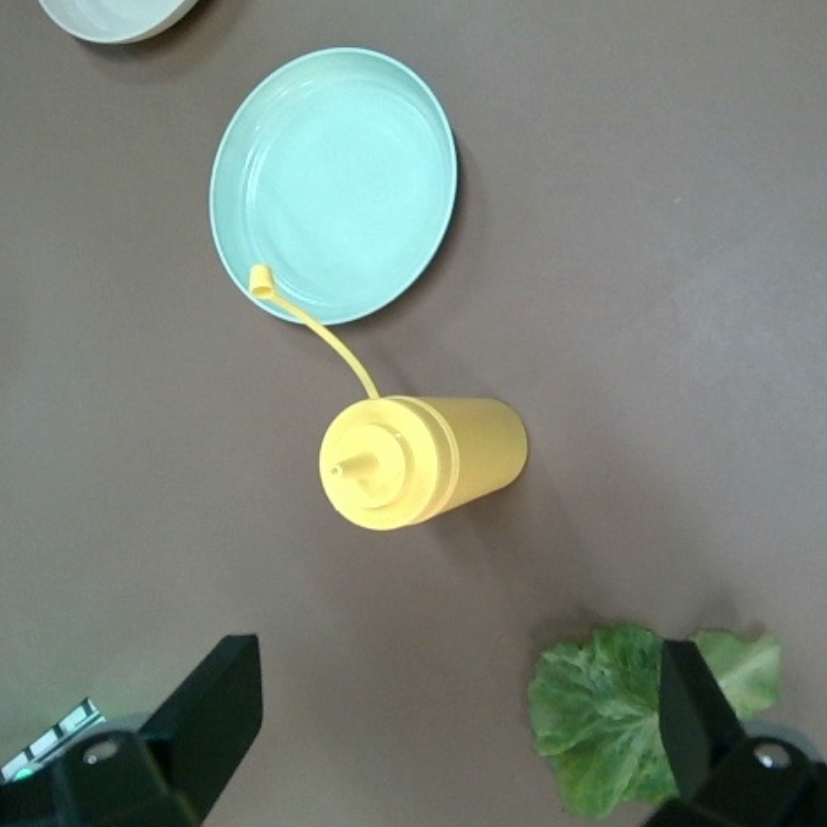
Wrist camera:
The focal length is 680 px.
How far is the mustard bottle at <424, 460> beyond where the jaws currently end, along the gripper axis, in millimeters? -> I'd say 147 millimeters.
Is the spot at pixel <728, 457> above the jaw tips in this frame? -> Yes.
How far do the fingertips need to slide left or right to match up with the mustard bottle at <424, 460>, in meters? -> My estimate is 0.028 meters left.
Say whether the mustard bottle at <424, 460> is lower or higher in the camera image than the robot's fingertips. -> The mustard bottle at <424, 460> is higher in the camera image.
